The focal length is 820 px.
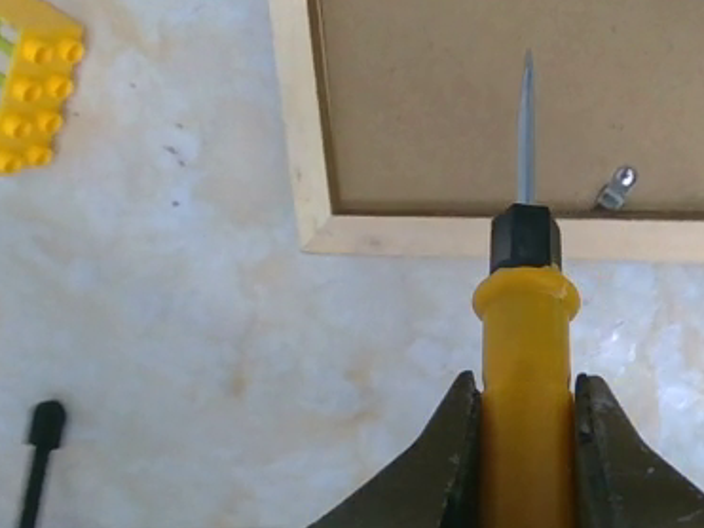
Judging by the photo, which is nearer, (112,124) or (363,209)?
(363,209)

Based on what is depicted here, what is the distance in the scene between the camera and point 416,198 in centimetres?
30.3

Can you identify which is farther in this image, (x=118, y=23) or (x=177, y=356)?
(x=177, y=356)

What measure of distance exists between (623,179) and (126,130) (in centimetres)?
20.4

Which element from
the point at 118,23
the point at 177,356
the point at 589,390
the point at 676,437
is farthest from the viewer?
the point at 177,356

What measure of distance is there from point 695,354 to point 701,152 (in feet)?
0.255

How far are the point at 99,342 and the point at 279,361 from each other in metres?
0.090

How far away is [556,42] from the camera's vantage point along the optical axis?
0.875 feet

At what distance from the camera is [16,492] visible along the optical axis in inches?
17.92

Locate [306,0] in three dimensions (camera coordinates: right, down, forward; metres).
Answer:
(-0.014, -0.089, 0.292)

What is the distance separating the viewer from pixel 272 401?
0.372m

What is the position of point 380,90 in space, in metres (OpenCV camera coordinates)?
(0.011, -0.061, 0.298)

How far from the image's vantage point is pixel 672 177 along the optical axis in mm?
261

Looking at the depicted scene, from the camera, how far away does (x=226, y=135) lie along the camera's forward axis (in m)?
0.343

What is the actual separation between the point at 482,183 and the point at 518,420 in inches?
6.99

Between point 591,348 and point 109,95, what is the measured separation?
8.58 inches

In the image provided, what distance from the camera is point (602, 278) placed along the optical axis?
29.3cm

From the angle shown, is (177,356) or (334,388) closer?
(334,388)

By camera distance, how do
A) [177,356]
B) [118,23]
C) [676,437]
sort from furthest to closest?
[177,356] → [118,23] → [676,437]

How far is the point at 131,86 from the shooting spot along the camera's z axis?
13.96 inches

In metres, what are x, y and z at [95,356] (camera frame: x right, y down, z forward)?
(-0.113, 0.042, 0.406)

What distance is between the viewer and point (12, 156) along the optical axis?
35.5 centimetres

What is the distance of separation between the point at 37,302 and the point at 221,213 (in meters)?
0.111
